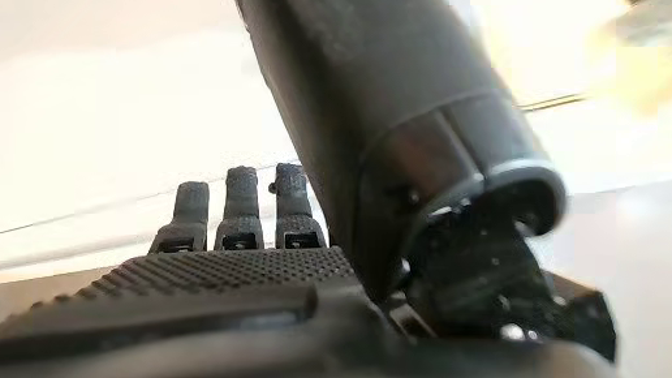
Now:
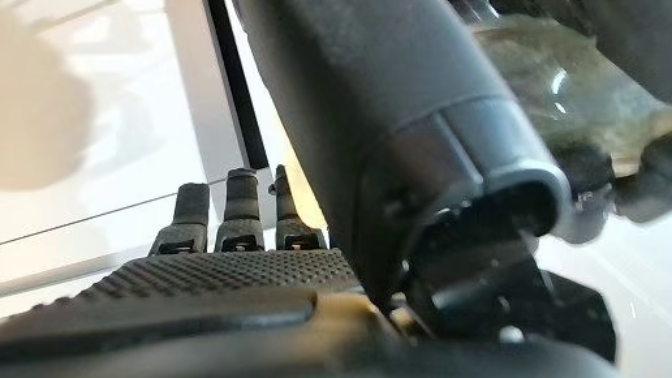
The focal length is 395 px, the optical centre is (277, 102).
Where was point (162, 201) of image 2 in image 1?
hidden
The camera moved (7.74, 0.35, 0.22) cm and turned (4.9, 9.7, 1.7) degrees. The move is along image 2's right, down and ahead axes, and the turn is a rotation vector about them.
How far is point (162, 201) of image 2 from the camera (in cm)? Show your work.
Same point in image 1: hidden, so can't triangulate
Estimated depth ≈ 38.6 cm
